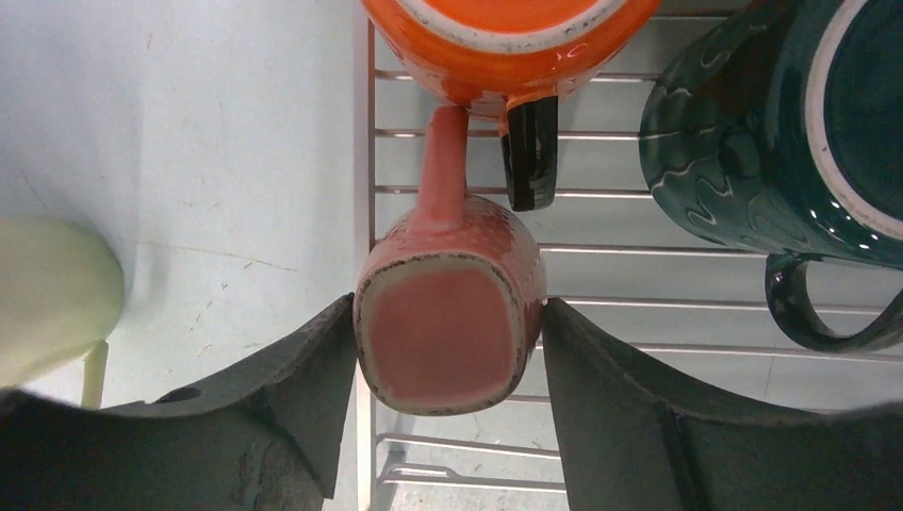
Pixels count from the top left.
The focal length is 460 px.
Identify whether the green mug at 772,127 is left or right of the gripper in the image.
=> right
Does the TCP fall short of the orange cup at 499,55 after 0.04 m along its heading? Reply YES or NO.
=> NO
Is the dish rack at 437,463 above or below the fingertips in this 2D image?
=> below
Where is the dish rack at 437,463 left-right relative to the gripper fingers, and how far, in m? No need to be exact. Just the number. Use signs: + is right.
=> -0.01
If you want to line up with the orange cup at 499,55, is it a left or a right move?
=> right
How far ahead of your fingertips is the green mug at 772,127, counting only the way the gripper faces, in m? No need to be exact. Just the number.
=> 0.01
